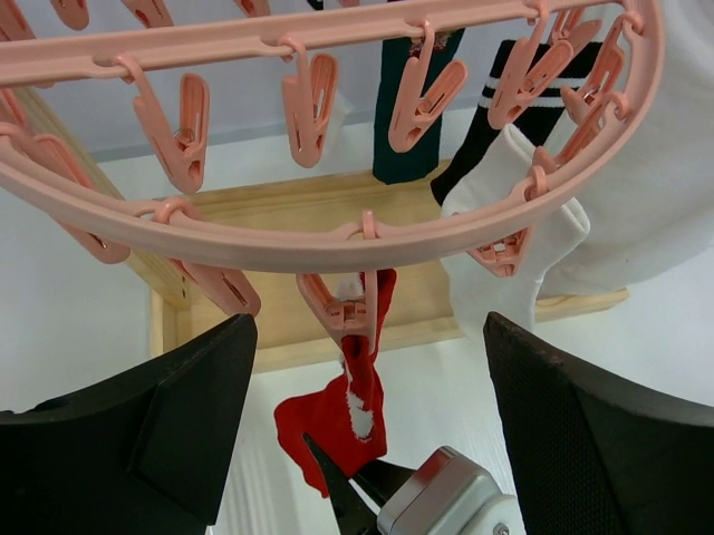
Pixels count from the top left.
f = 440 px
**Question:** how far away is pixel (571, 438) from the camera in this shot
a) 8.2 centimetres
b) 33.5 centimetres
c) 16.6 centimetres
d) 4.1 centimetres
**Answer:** a)

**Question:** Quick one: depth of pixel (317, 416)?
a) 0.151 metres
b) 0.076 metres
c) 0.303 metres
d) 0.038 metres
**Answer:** c)

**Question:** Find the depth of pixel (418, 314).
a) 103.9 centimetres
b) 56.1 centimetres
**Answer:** b)

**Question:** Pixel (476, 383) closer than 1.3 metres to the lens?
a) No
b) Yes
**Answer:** b)

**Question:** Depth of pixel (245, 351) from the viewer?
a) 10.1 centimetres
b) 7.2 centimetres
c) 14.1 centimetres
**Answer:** c)

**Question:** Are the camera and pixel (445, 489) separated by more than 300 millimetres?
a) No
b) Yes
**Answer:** a)

